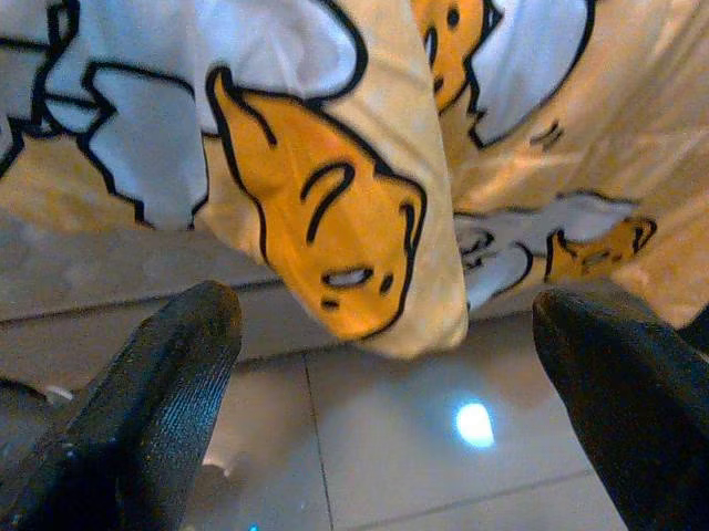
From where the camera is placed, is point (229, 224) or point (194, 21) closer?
point (194, 21)

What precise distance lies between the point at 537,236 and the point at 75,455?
43.4 centimetres

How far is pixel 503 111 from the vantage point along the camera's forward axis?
11.93 inches

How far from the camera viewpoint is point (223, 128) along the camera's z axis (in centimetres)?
24.4

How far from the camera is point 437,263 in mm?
260

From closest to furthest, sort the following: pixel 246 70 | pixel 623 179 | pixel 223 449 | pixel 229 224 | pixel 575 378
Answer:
pixel 575 378 → pixel 246 70 → pixel 229 224 → pixel 623 179 → pixel 223 449

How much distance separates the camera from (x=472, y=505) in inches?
25.07

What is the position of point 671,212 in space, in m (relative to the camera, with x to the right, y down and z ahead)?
(0.333, -0.049, 0.461)

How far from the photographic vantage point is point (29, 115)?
23.7cm

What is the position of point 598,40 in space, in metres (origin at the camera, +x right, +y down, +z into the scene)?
(0.157, -0.141, 0.283)

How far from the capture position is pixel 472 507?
63.5cm

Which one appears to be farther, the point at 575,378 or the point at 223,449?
the point at 223,449

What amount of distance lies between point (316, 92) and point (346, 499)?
0.597 metres

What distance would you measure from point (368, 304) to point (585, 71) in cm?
21.4

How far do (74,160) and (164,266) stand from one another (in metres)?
0.159

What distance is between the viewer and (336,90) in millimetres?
205

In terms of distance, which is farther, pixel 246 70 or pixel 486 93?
pixel 486 93

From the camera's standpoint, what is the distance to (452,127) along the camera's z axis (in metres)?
0.304

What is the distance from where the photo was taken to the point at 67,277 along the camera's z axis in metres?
0.390

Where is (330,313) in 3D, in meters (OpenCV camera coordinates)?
(-0.013, 0.031, 0.256)

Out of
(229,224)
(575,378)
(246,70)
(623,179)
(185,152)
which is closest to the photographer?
(575,378)

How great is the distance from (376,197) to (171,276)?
0.272 m
